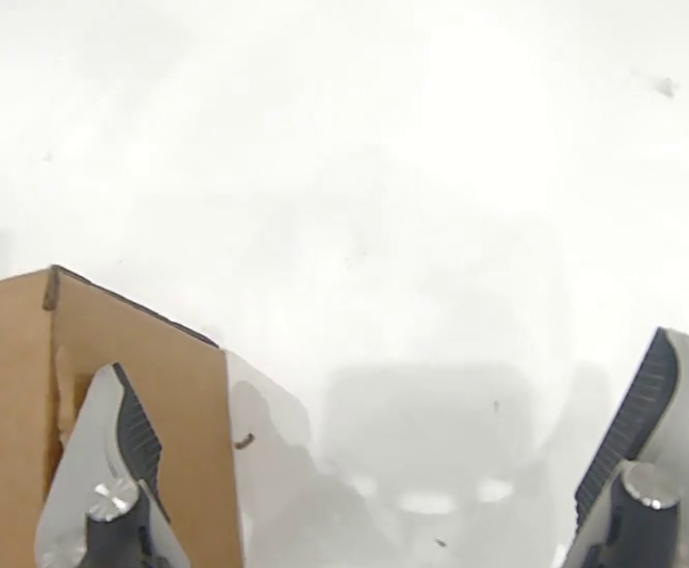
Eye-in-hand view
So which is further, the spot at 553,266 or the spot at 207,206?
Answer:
spot at 207,206
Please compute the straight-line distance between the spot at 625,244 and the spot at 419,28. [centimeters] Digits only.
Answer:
13.3
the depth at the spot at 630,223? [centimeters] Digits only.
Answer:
17.6
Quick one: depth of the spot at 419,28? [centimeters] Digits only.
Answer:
23.2
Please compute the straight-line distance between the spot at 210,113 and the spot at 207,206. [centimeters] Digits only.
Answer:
5.0
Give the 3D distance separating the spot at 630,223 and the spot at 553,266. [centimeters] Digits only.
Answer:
3.1
